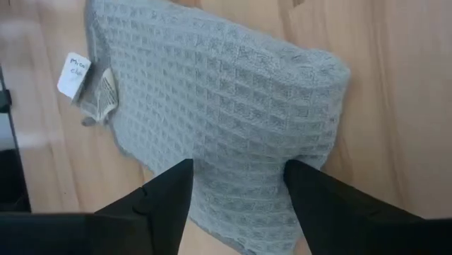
- What move in the gripper's own frame would carry the fingertips to the small white tag at pixel (78, 64)? Round it.
- Move the gripper 14cm to the left, 4cm up and 11cm forward.
- How far away is the cloth at pixel (231, 95) from the hand's fingertips? Round it.
- Estimated at 3cm.
